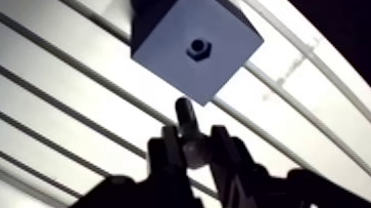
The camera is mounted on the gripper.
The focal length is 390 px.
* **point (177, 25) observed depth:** 11.1 inches
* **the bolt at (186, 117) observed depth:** 7.6 inches
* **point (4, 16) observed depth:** 13.1 inches
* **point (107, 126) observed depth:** 16.0 inches
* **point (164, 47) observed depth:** 11.4 inches
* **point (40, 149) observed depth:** 16.3 inches
